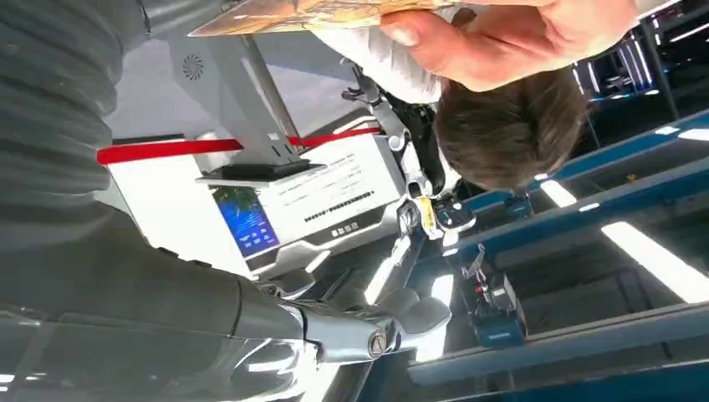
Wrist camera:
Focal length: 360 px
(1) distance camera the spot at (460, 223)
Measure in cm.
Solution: 222.0cm
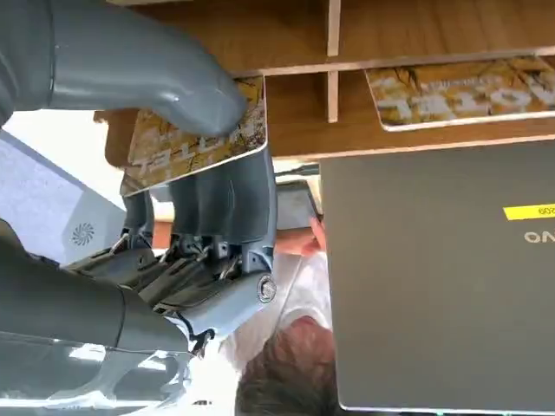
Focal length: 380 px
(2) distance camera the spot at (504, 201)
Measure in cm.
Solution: 29.4cm
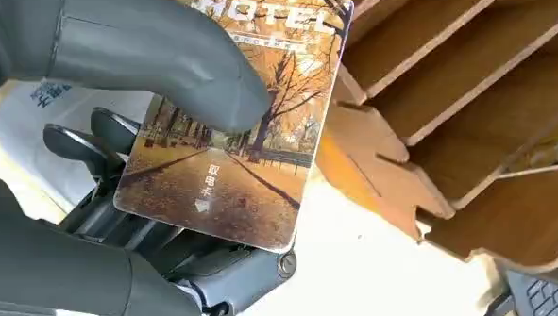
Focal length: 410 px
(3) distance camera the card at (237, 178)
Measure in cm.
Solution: 12.2cm
